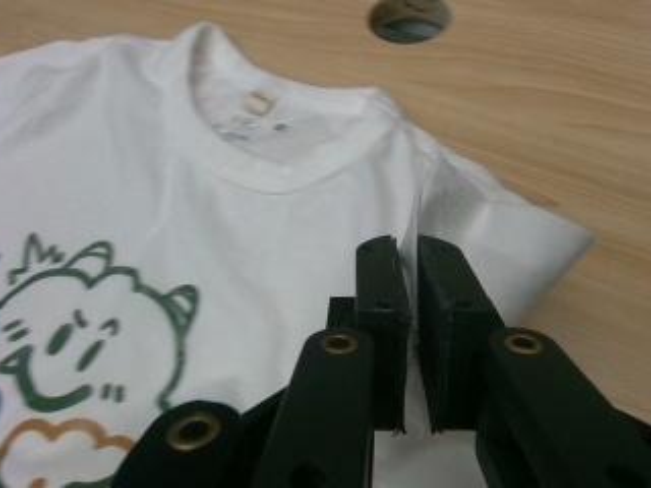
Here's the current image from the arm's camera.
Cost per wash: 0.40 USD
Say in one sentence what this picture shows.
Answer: A black robot gripper is over a white T-shirt with a cartoon print, laid out on a wood-grain surface.
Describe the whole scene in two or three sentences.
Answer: A white short-sleeved T-shirt lies on a light wood-grain surface that has a round hole in it. The shirt has a smiling cartoon face drawn in green lines, with some orange lines below it. Two black gripper fingers reach in from the bottom of the view, with a fold of the fabric between them.
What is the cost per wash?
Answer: 0.40 USD
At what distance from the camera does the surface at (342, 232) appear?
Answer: 0.192 m
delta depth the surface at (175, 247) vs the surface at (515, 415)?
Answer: 0.148 m
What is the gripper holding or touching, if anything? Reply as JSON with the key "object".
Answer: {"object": "white T-shirt"}
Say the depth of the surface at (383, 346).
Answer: 0.076 m
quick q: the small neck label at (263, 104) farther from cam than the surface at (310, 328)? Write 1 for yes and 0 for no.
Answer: 1
